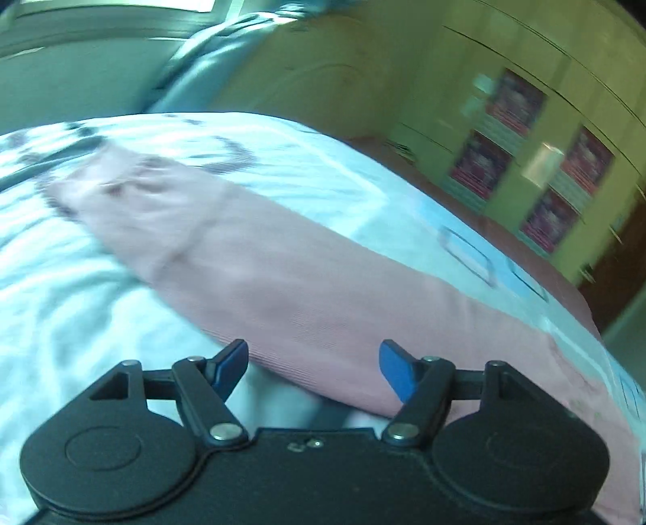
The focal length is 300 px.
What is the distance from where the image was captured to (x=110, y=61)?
1.298ft

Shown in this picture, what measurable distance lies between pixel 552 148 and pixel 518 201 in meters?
0.545

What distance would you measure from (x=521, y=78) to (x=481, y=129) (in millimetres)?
578

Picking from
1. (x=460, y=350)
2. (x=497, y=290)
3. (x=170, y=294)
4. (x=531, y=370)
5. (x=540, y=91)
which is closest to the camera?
(x=170, y=294)

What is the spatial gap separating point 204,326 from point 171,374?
7.4 centimetres

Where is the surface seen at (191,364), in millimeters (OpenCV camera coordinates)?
(-43, 30, 93)

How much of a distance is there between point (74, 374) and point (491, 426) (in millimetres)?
167

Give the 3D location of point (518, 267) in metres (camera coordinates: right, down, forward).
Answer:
(0.391, -0.013, 0.488)

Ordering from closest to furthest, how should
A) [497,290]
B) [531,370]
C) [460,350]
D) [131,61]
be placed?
[460,350]
[531,370]
[497,290]
[131,61]

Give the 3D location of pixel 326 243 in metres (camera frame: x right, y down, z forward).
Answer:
(0.009, -0.028, 0.272)

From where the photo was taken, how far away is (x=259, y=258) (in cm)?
22.1

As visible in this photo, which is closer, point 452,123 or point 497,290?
point 497,290

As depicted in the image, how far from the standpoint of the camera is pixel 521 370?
25.6cm

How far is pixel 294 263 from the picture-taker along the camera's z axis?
0.762 ft

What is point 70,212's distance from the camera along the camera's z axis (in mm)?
165

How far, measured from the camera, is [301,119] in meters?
1.028

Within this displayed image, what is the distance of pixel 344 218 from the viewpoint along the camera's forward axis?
32.1cm

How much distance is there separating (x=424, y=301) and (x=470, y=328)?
0.058 metres

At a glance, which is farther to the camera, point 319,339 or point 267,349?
point 319,339

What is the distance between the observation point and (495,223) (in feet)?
5.325

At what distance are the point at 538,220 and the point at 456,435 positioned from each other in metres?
2.609

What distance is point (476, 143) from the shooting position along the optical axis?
192.9 cm

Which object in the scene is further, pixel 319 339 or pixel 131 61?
pixel 131 61
